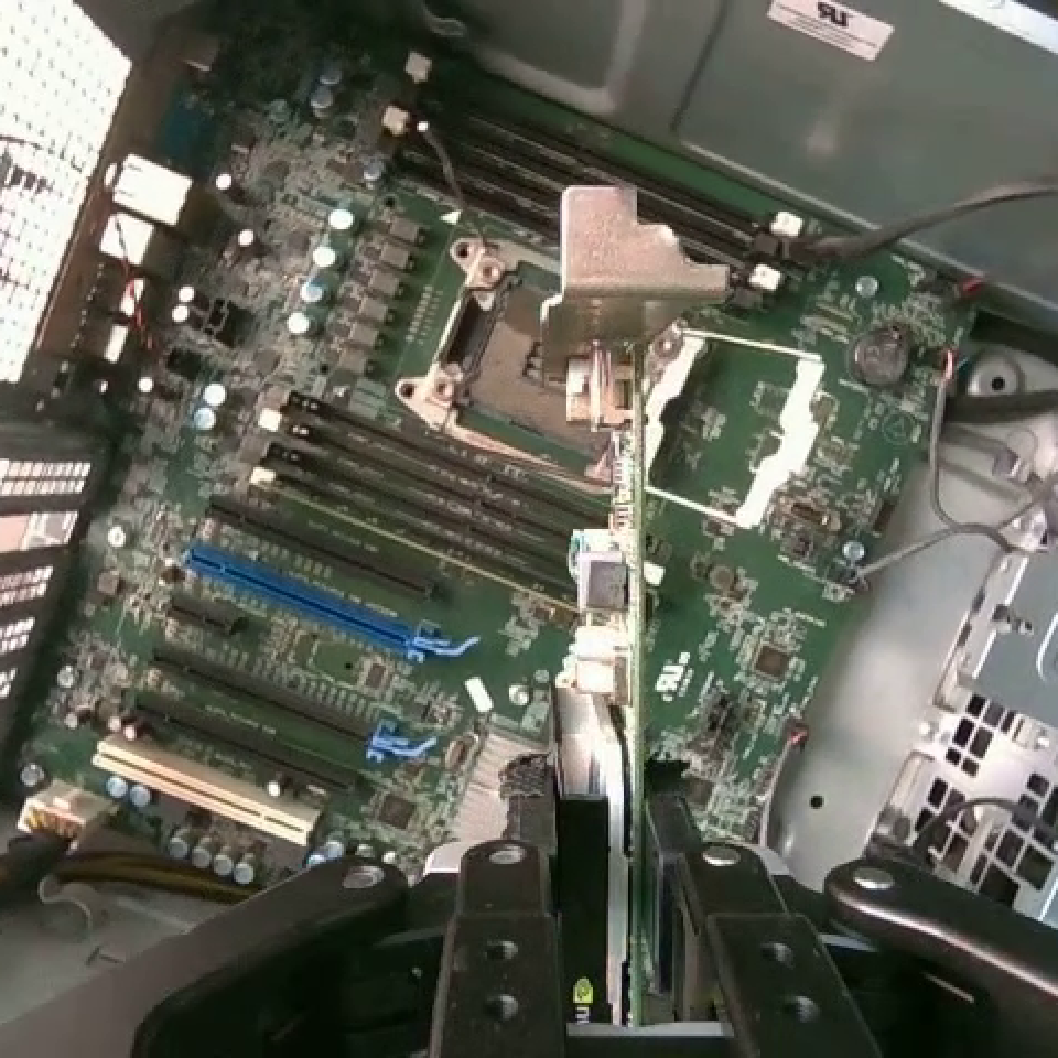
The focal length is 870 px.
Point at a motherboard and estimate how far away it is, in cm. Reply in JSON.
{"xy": [340, 578], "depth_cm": 33.1}
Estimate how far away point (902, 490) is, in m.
0.336
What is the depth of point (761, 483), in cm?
28.6
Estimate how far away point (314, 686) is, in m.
0.335
